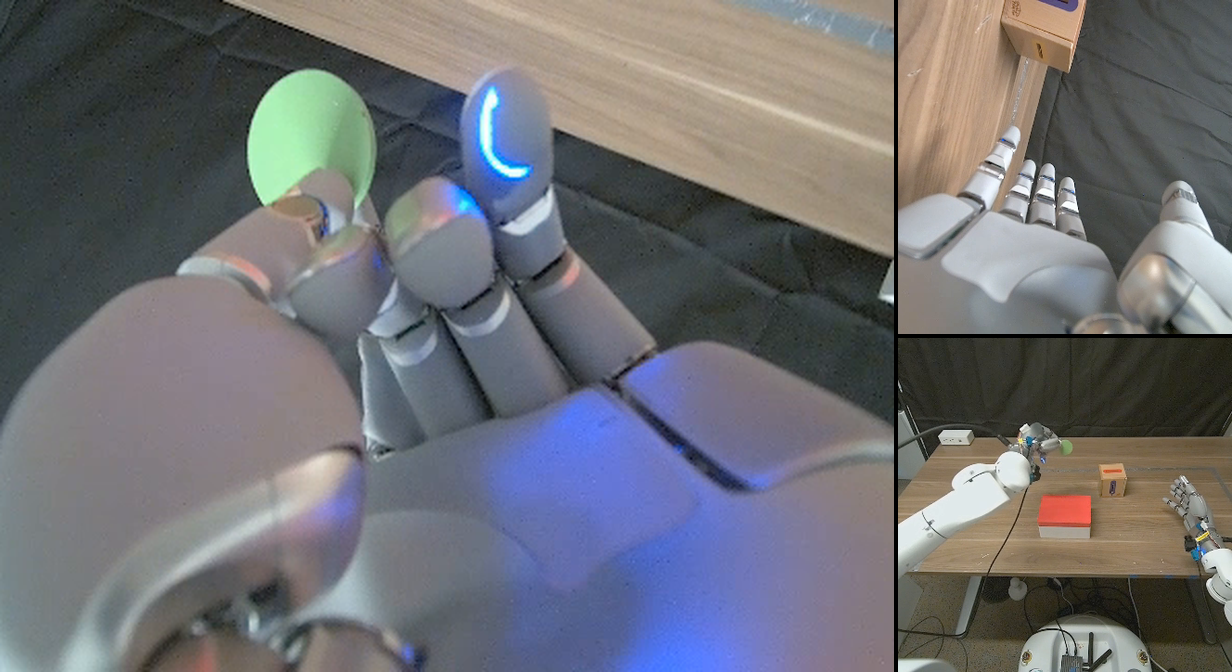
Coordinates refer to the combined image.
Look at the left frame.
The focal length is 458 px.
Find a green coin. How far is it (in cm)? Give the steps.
Position in the image: (312, 137)
Edge pixels: (247, 135), (375, 138)
Size in the image = √((375 - 247)² + (138 - 135)²) = 128 px
Physical size ≈ 3.8 cm
Depth = focal length · physical size / size in the image = 458 · 3.8 / 128 = 13.6 cm
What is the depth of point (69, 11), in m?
0.63
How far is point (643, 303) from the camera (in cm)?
60.0
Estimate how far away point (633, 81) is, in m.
0.44
